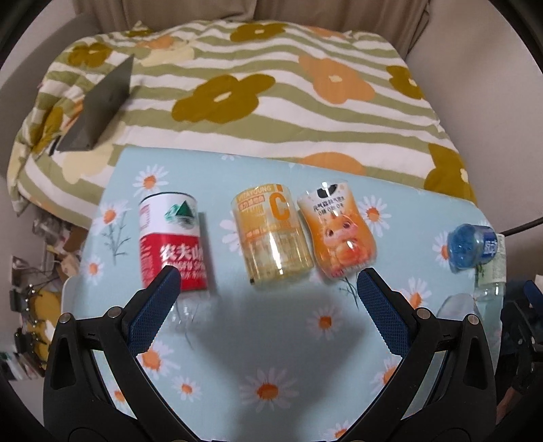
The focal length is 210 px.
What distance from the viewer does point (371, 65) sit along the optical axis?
69.0 cm

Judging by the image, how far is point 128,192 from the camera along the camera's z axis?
0.755 ft

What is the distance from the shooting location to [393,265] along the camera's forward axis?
0.720ft

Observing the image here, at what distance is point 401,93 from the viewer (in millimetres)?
624

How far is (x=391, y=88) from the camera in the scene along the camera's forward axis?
2.072ft

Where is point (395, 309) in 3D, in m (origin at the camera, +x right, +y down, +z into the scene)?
(0.053, 0.043, 0.070)

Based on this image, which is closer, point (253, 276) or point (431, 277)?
point (253, 276)

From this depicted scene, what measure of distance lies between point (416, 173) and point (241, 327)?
0.474m

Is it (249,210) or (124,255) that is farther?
(124,255)

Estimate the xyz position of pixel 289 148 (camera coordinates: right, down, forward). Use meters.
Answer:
(0.043, -0.132, 0.450)

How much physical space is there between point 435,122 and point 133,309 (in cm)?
91.0

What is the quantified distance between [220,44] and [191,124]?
534 mm

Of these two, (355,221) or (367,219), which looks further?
(367,219)

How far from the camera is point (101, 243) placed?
0.662 ft

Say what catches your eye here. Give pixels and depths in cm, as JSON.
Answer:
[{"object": "yellow cup", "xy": [271, 238], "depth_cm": 16.6}, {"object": "red-and-white cup", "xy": [171, 239], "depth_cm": 15.8}, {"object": "daisy-print worktop", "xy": [271, 340], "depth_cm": 18.4}, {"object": "orange cup", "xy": [337, 233], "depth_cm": 17.4}]

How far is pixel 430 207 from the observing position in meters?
0.255

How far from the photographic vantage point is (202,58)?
63.9 cm

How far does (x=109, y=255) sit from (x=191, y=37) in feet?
3.370
